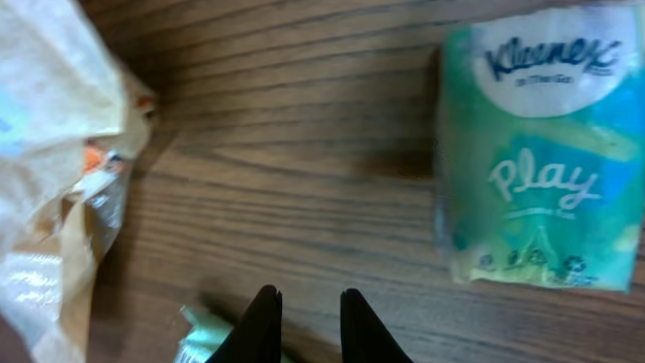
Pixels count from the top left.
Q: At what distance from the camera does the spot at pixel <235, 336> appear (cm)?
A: Its depth is about 6.6 centimetres.
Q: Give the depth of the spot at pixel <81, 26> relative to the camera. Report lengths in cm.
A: Maybe 9.2 centimetres.
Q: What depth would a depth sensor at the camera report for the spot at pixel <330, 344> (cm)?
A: About 15.7 centimetres from the camera.
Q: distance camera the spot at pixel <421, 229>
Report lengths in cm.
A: 13.1 centimetres or so.
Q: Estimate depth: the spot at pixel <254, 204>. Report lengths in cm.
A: About 15.0 centimetres from the camera.
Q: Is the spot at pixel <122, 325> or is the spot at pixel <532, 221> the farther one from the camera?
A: Probably the spot at pixel <122, 325>.
